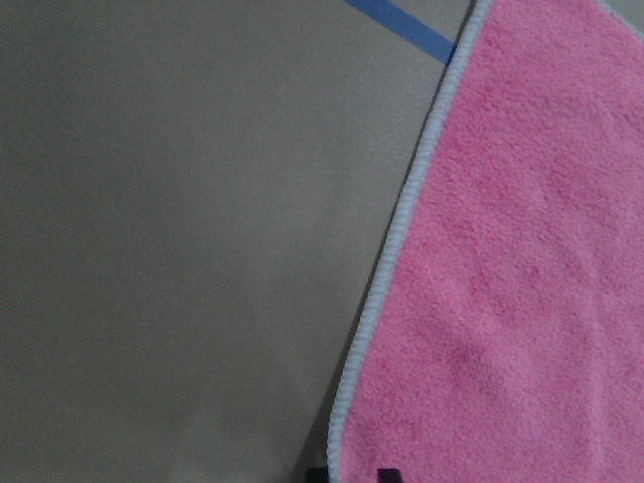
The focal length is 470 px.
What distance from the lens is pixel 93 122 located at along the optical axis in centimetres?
14.6

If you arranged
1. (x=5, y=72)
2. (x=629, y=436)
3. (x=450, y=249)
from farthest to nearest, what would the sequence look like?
(x=629, y=436)
(x=450, y=249)
(x=5, y=72)

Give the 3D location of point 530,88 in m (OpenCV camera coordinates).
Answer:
(0.087, -0.065, 0.195)

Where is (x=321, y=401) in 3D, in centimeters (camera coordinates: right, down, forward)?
(0.0, 5.6, 16.5)

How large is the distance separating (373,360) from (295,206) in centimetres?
6.2

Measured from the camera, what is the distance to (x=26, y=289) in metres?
0.139

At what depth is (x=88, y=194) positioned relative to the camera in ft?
0.475

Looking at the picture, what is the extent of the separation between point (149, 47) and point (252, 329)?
0.324 ft

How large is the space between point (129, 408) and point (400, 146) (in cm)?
13.1

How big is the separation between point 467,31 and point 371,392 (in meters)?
0.147

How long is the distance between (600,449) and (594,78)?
0.528 feet

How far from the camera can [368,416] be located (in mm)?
166

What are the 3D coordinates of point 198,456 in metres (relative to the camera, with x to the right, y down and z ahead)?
(-0.040, 0.069, 0.152)

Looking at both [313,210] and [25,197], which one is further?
[313,210]

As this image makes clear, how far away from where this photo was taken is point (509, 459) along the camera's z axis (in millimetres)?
183

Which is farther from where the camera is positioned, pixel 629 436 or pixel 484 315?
pixel 629 436

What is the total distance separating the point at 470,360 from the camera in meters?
0.179

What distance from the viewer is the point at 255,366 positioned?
0.158m

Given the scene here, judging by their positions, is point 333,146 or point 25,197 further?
point 333,146

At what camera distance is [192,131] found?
0.509ft

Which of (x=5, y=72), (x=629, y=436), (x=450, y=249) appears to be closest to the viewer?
(x=5, y=72)

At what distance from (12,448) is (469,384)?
153 millimetres

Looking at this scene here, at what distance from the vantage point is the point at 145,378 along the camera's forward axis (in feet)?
0.485
